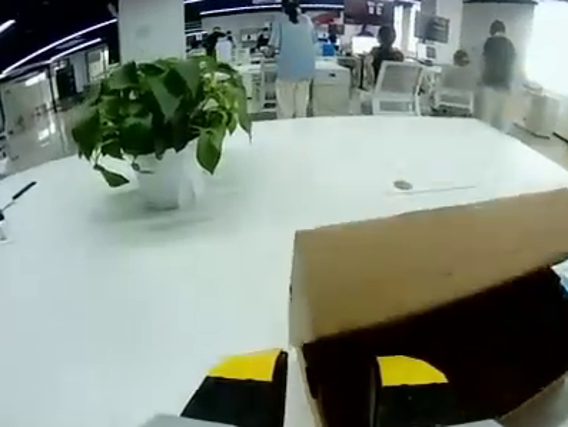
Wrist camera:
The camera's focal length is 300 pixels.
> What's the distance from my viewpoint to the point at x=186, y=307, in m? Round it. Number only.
0.37
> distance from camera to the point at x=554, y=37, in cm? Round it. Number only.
266
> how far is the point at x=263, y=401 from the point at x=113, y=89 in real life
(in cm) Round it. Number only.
53
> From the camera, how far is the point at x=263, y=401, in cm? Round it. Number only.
8
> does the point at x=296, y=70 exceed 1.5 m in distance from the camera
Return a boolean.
True
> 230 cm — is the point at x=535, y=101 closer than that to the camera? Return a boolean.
False
